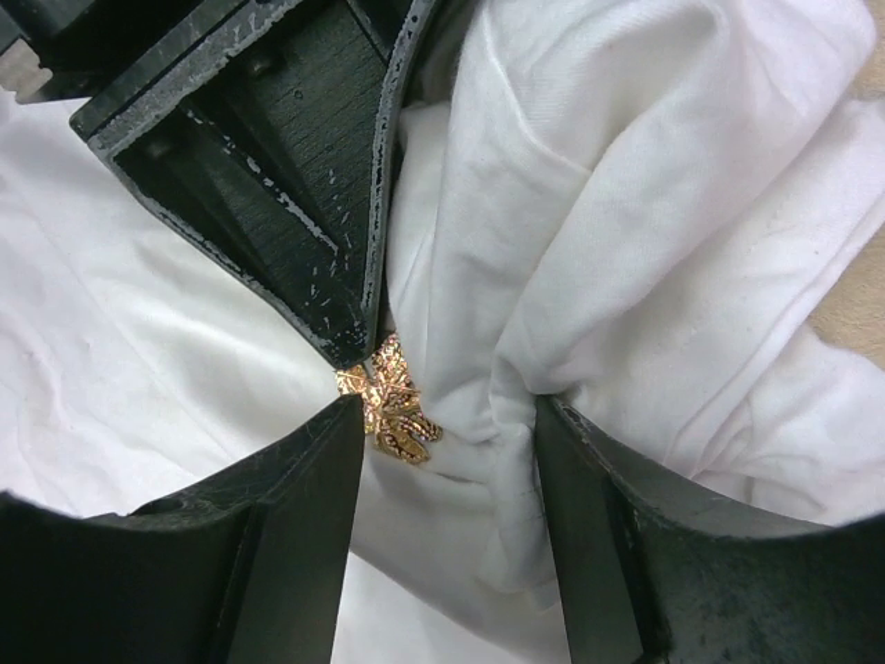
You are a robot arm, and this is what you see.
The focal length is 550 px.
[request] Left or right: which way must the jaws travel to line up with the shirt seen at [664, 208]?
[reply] From what I can see, right.
